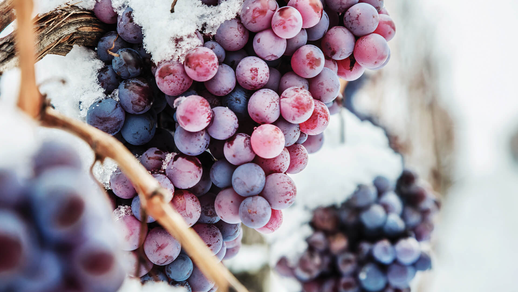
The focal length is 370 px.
(1) Looking at this picture, how long is the frosted grape at pixel x=187, y=206 (centimetres)? Digits only.
Solution: 1.5
(2) How far from the camera would you say the frosted grape at pixel x=187, y=206 is (centimetres)? Digits only.
Solution: 14.7
(3) Give me the depth of the pink grape at pixel x=129, y=232. Measure in centimetres. Digits only.
Solution: 14.3
(4) Please report the distance between the lens and the purple grape at pixel x=161, y=246. Measure in centimetres. Digits only.
Solution: 14.6
(5) please estimate depth for the cluster of blue grapes at pixel x=369, y=239
Measure in centimetres. Digits only.
Solution: 24.0
(6) Width across the purple grape at pixel x=161, y=246, please. Measure in centimetres. Digits only.
Solution: 1.5
